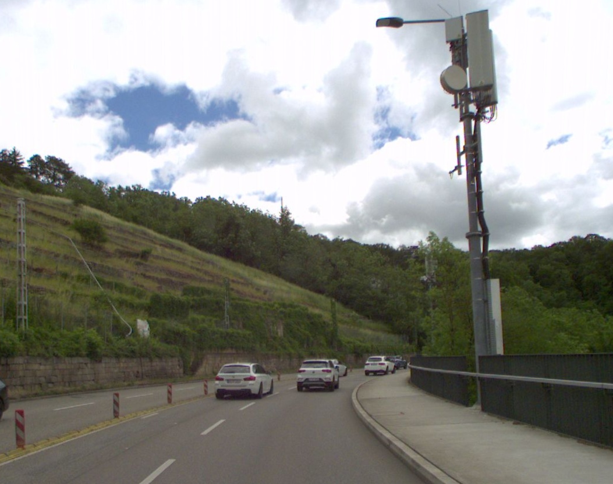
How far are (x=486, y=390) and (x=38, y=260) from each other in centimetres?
3836

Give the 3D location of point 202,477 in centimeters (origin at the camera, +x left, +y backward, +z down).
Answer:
(138, -697, 304)

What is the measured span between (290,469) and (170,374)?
31.1 meters

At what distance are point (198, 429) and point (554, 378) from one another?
7089 millimetres

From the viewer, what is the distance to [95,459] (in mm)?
8134

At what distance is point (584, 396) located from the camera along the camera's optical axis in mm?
8741

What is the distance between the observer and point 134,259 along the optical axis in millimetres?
56737

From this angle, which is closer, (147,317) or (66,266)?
(147,317)

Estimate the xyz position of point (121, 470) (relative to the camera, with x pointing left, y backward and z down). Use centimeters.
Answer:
(263, -732, 314)

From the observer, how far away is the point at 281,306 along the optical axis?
68.1 m

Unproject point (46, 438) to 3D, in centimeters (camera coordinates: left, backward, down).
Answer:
(524, -1031, 380)

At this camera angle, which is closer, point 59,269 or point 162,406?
point 162,406

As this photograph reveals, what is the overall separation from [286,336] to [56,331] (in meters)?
39.7

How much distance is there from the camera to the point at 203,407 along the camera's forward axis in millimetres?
17894

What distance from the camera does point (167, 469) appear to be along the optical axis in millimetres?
7391

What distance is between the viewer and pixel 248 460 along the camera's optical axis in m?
8.25

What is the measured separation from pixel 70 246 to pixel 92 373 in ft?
84.4

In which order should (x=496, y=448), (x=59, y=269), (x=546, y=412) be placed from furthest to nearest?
(x=59, y=269) > (x=546, y=412) > (x=496, y=448)

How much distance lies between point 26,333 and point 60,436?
14997 millimetres

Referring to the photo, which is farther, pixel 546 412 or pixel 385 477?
pixel 546 412

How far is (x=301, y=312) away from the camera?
6917 cm

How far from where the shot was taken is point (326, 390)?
2738 cm

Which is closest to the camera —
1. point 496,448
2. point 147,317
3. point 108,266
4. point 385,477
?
point 385,477
